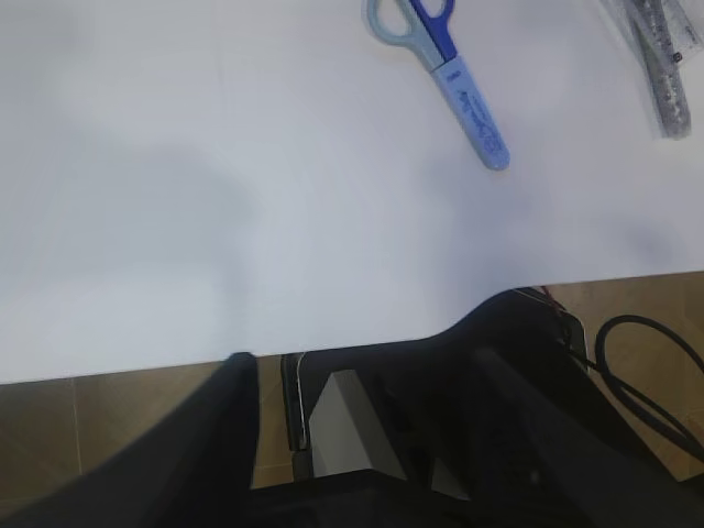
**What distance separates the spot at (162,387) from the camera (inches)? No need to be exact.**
Around 37 inches.

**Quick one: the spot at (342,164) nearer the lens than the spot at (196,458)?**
No.

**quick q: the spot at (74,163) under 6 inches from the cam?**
No.

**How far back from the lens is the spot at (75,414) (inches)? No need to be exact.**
Around 36 inches.

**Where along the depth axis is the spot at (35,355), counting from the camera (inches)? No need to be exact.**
Around 11 inches.

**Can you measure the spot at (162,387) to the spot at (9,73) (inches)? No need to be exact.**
Around 30 inches.

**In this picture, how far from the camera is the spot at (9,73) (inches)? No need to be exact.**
Around 11 inches.

